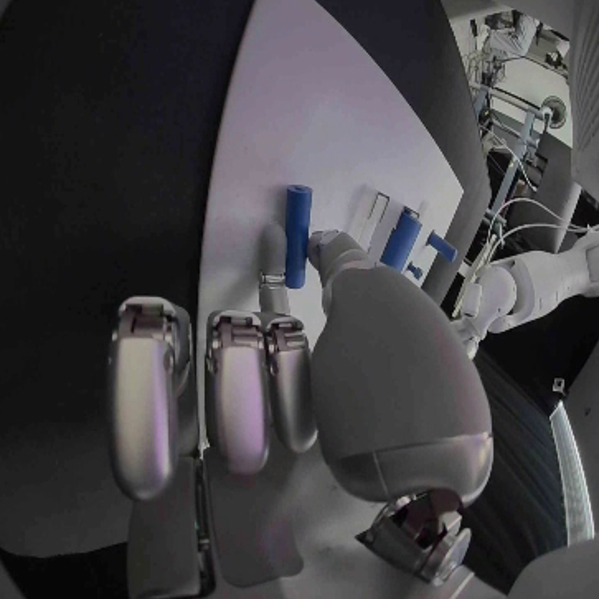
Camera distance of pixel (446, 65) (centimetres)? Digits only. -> 14.1
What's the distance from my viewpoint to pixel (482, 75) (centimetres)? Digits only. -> 114.5
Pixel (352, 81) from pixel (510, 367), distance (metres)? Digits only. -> 3.206
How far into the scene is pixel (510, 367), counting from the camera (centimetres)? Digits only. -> 190.5
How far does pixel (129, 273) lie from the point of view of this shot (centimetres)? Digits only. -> 9.4
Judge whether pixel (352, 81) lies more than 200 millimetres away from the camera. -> no
